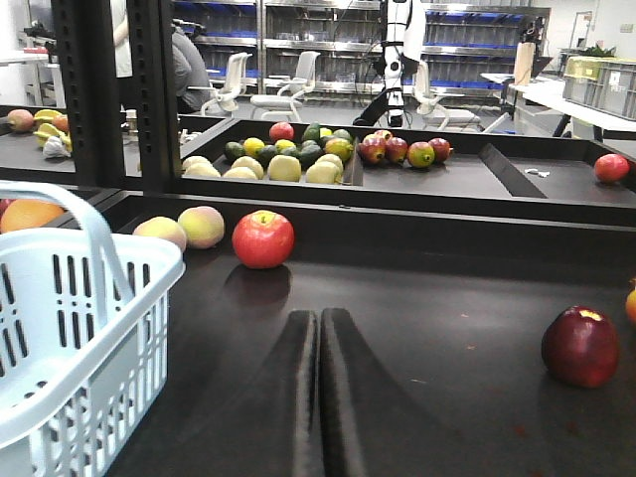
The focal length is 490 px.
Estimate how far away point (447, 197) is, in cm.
95.8
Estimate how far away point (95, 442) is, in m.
0.380
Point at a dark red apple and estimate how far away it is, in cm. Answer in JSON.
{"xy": [579, 345], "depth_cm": 52.0}
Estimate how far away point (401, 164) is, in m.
1.463
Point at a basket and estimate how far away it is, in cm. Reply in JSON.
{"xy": [93, 265], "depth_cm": 34.0}
